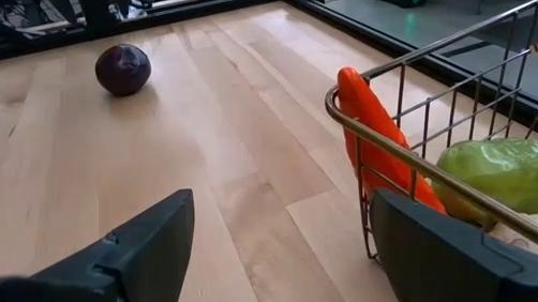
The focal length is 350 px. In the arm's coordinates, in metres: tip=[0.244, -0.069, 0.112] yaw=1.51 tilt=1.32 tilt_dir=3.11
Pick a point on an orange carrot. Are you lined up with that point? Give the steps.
Orange carrot: pixel (361, 107)
Where the gripper would land if lowered straight down: below the picture
Gap right in the picture ≈ 0.041 m
Gap up in the picture ≈ 0.057 m
Picture right, in the arm's axes = (cos(yaw), sin(yaw)) = (cos(1.51), sin(1.51)) = (0.061, 0.998)
Picture up, in the arm's axes = (-sin(yaw), cos(yaw)) = (-0.998, 0.061)
Move = gap right × picture right + gap up × picture up = 0.041 × (0.061, 0.998) + 0.057 × (-0.998, 0.061) = (-0.054, 0.044) m
Goal = tip + move = (0.244, -0.069) + (-0.054, 0.044) = (0.190, -0.025) m
Length of the move = √((-0.054)² + 0.044²) = 0.070 m
Lined up (within 0.02 m)? 0.070 ≥ 0.02, so no
